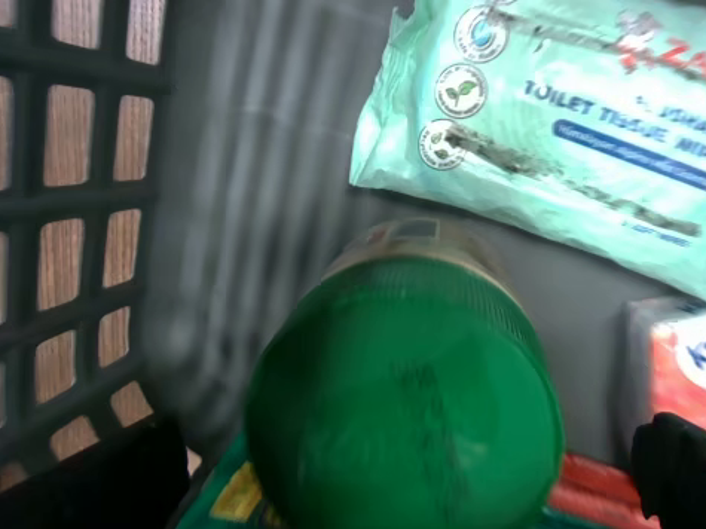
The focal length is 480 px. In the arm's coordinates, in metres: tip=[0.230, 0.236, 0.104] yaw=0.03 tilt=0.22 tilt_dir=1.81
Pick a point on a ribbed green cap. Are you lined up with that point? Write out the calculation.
Ribbed green cap: pixel (405, 418)
Where the gripper would land: (413, 438)
Gap right in the picture ≈ -0.002 m
Gap up in the picture ≈ 0.006 m
Picture right, in the arm's axes = (cos(yaw), sin(yaw)) = (cos(0.03), sin(0.03)) = (1.000, 0.030)
Picture up, in the arm's axes = (-sin(yaw), cos(yaw)) = (-0.030, 1.000)
Move = gap right * picture right + gap up * picture up = -0.002 * (1.000, 0.030) + 0.006 * (-0.030, 1.000) = (-0.002, 0.006) m
Target = tip + move = (0.230, 0.236) + (-0.002, 0.006) = (0.228, 0.242) m
Length of the move = sqrt((-0.002)^2 + 0.006^2) = 0.006 m
Lined up (within 0.02 m)? 0.006 < 0.02, so yes
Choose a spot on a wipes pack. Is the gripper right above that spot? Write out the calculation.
Wipes pack: pixel (586, 118)
Where the gripper would land: (413, 438)
Gap right in the picture ≈ 0.043 m
Gap up in the picture ≈ 0.065 m
Picture right, in the arm's axes = (cos(yaw), sin(yaw)) = (cos(0.03), sin(0.03)) = (1.000, 0.030)
Picture up, in the arm's axes = (-sin(yaw), cos(yaw)) = (-0.030, 1.000)
Move = gap right * picture right + gap up * picture up = 0.043 * (1.000, 0.030) + 0.065 * (-0.030, 1.000) = (0.041, 0.066) m
Target = tip + move = (0.230, 0.236) + (0.041, 0.066) = (0.271, 0.302) m
Length of the move = sqrt(0.041^2 + 0.066^2) = 0.078 m
Lined up (within 0.02 m)? 0.078 >= 0.02, so no
